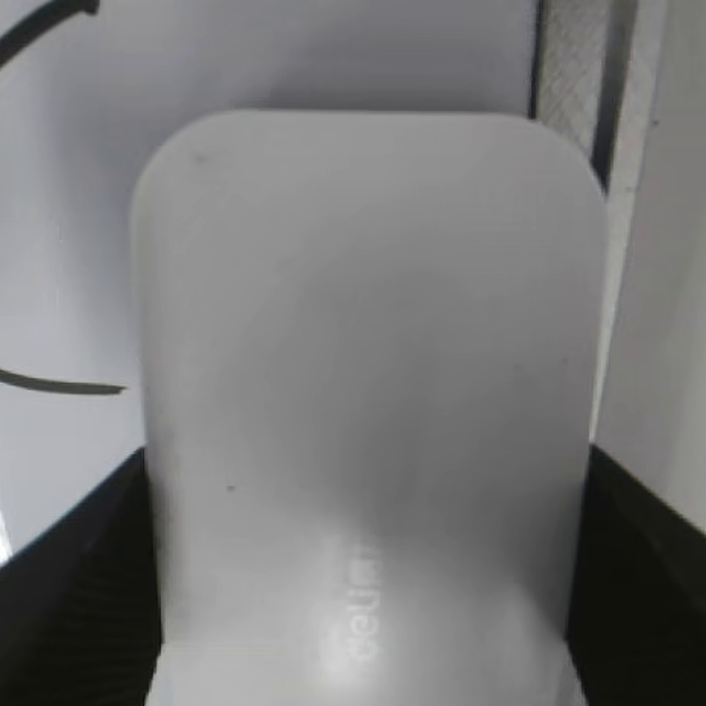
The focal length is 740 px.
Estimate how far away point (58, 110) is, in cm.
11.9
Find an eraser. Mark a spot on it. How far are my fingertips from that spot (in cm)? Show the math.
Where the fingertips would meet: at (363, 493), depth ~ 12.1 cm
Eraser: at (368, 349), depth ~ 9.5 cm
Forward = object depth - fingertip depth = 9.5 - 12.1 = -2.6 cm
Right of the fingertips ~ 0.1 cm
Down from the fingertips ~ -2.4 cm
Total distance = sqrt(forward**2 + right**2 + down**2) = sqrt((-2.6)**2 + 0.1**2 + (-2.4)**2) = 3.5 cm
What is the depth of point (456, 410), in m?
0.098
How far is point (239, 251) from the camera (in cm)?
9.1
